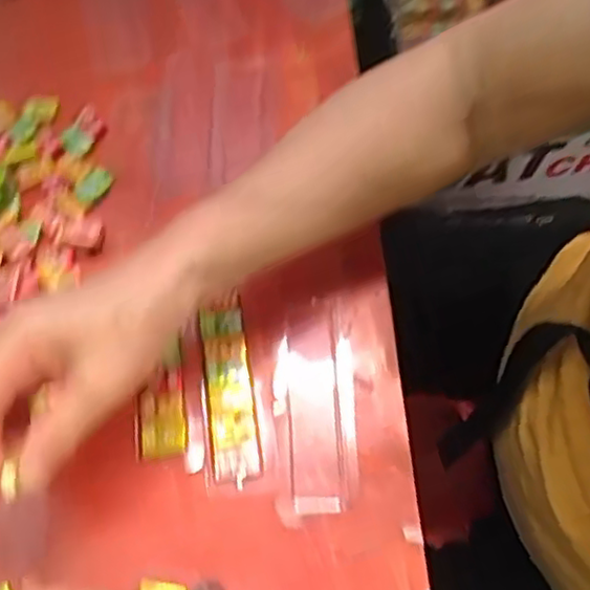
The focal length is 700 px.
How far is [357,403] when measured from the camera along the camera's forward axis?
43.0cm

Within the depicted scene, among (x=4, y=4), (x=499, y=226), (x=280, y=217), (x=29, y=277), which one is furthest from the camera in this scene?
(x=499, y=226)

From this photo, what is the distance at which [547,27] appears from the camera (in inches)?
14.83

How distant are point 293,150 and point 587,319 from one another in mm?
211

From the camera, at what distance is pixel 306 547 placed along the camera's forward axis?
15.40 inches

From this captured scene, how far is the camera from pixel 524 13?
1.247 feet

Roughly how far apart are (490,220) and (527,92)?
45.1 centimetres

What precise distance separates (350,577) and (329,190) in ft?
0.691

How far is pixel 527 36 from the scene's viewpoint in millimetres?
380

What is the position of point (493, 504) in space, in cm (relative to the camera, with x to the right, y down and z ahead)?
(16.8, 17.9, 62.2)

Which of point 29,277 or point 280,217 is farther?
point 29,277

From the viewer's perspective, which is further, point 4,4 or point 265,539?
point 4,4

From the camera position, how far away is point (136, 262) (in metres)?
0.339

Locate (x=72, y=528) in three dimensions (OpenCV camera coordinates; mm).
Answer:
(-126, 132, 387)

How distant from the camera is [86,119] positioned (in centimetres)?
50.3

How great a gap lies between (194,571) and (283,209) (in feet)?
0.666

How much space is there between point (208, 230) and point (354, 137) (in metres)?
0.096

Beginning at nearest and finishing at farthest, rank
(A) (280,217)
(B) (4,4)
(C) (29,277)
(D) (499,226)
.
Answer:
(A) (280,217) < (C) (29,277) < (B) (4,4) < (D) (499,226)

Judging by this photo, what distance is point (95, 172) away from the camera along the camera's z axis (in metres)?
0.490

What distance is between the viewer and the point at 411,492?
409 millimetres

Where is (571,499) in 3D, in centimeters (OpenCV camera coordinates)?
(16.2, 12.0, 43.3)

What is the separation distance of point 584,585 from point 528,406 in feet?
0.347

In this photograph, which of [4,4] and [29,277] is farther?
[4,4]
